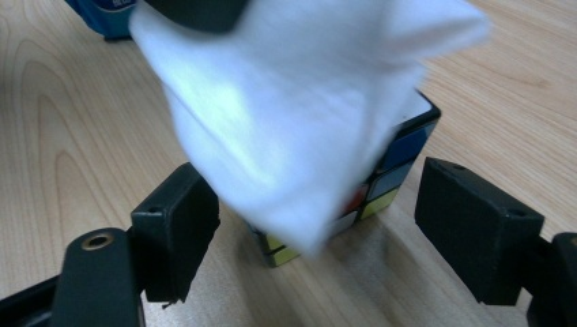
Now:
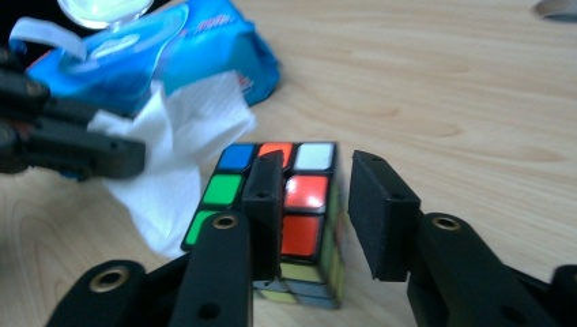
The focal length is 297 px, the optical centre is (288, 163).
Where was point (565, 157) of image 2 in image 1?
out of view
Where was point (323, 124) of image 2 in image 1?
[438, 71]
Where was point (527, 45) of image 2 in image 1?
out of view
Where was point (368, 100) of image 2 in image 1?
[502, 60]
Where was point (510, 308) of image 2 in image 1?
on the gripper
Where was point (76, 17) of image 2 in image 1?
out of view
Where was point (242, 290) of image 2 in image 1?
on the gripper
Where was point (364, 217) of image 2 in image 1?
on the gripper
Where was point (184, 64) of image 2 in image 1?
out of view
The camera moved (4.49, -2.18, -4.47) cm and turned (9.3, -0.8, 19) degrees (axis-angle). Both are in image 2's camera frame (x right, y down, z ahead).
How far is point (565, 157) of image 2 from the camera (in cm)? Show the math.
Match in image 1: out of view, so can't triangulate
Estimated depth: about 15.7 cm
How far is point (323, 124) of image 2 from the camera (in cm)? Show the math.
Match in image 1: (438, 71)
Lens distortion: small
With the camera's turn undone = (438, 71) rotated by (-9.3, 0.8, -19) degrees = (407, 79)
Disparity in x = 407 - 323 = 84 px
Pixels from centre = 407 - 288 = 119 px
Depth = (focal length * move right - pixels from centre * move ahead) / disparity = (297 * 4.49 - 119 * (-4.47)) / 84 = (1333.53 - (-531.93)) / 84 = 1865.46 / 84 = 22.2 cm
